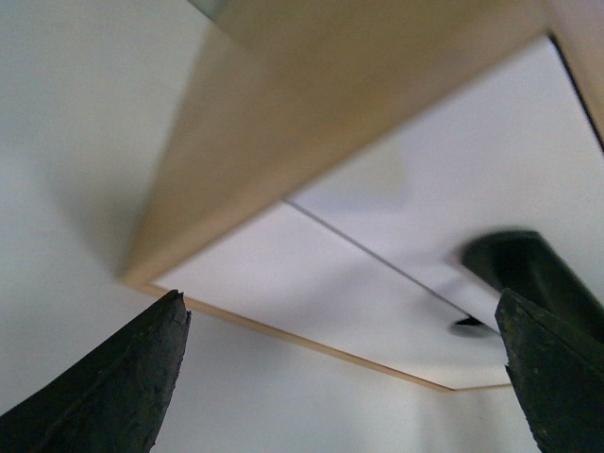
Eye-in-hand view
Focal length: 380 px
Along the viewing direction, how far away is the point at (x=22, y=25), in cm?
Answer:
21.9 cm, roughly.
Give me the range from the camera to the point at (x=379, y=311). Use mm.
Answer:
About 202 mm from the camera.
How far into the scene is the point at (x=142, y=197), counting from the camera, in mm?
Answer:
I'd estimate 230 mm.
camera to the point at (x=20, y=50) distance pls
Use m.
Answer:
The point at (x=20, y=50) sits about 0.212 m away.
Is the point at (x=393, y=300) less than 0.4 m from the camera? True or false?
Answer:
true
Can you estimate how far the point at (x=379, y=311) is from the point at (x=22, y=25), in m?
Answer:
Close to 0.264 m.
